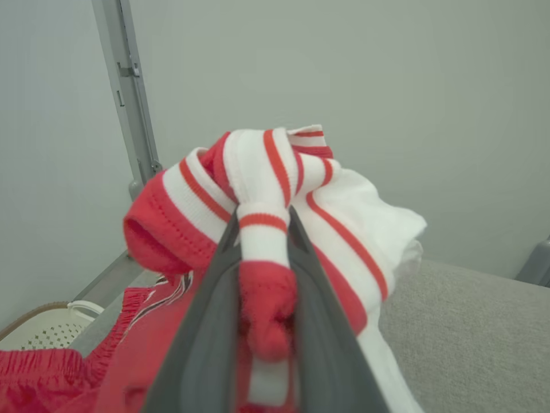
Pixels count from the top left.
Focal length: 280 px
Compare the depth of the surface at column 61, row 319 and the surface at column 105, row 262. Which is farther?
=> The surface at column 105, row 262 is the farther one.
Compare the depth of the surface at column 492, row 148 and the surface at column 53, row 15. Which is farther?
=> The surface at column 492, row 148 is the farther one.
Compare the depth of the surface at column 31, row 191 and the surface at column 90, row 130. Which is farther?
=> The surface at column 90, row 130 is the farther one.
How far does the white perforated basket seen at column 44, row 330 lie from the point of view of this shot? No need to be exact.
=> Its depth is about 49 cm.
